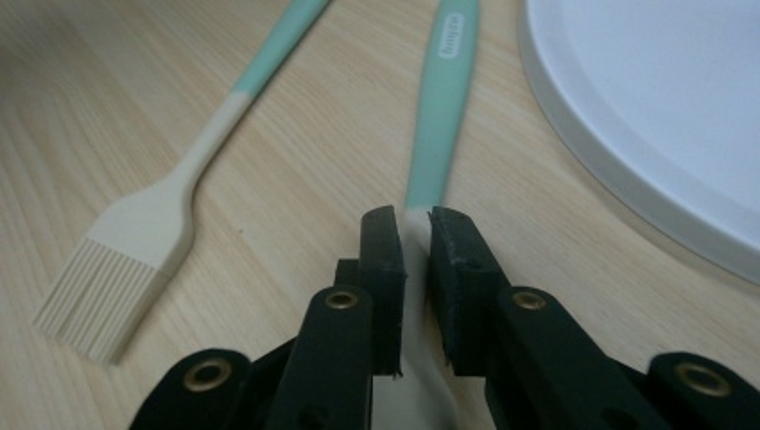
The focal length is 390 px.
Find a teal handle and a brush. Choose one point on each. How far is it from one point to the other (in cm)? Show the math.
Teal handle: at (450, 58), depth ≈ 13.8 cm
Brush: at (129, 253), depth ≈ 11.9 cm
Offset across the image ≈ 12.2 cm
Depth offset = 13.8 - 11.9 = 1.9 cm
Distance = √(offset across the image² + depth offset²) = √(12.2² + 1.9²) = 12.3 cm
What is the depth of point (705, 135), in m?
0.11
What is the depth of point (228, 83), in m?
0.15
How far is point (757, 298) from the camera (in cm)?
10.2
